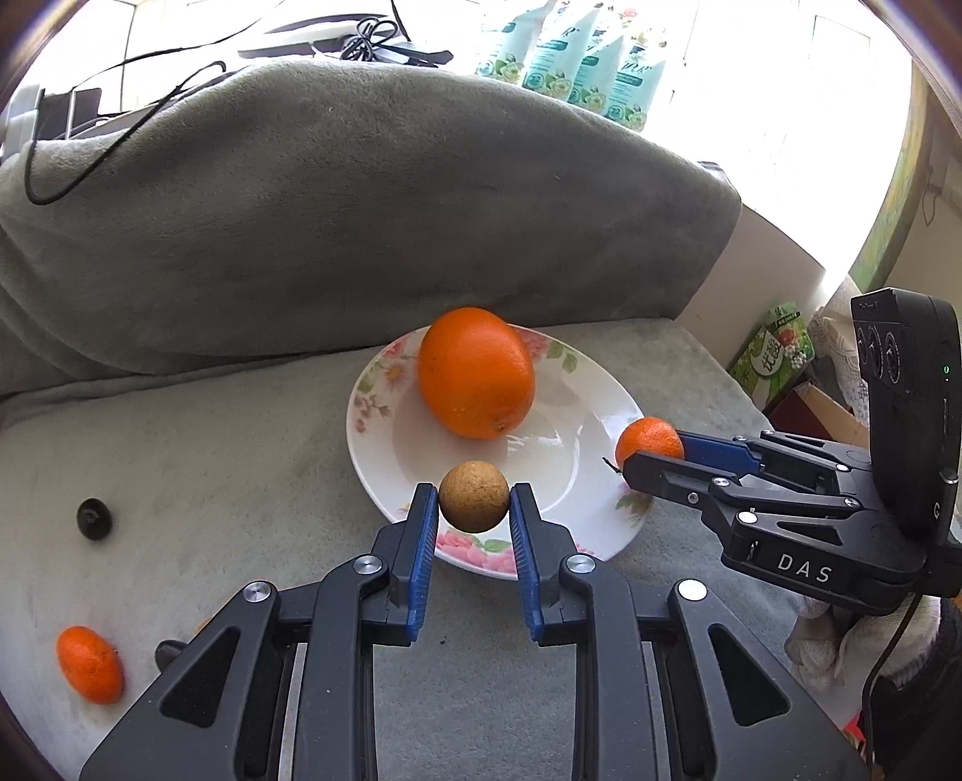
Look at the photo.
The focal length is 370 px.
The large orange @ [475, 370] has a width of 6 cm.
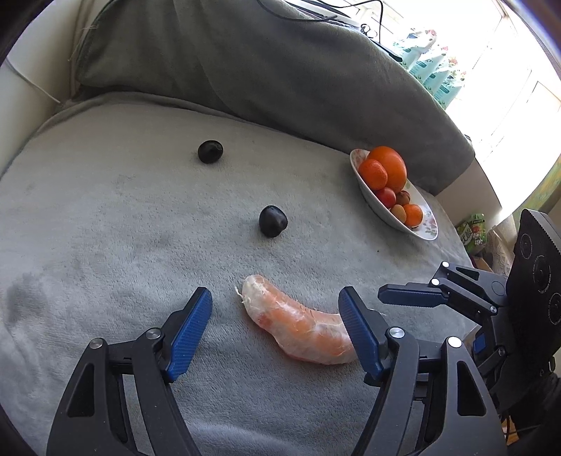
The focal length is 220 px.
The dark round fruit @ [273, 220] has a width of 2 cm.
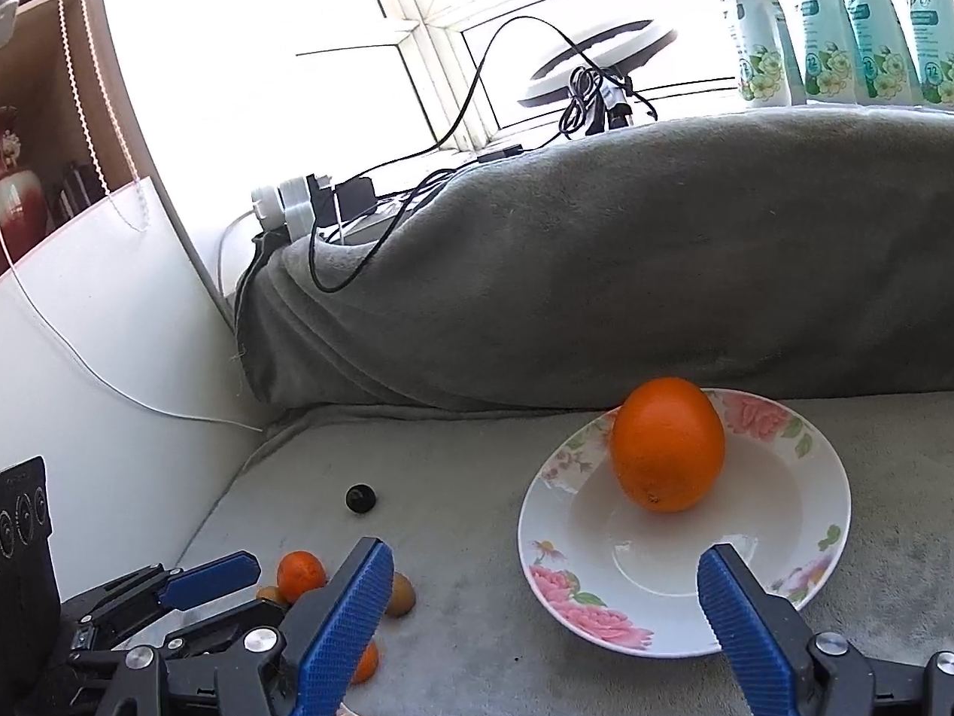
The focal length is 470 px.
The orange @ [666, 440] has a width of 6 cm.
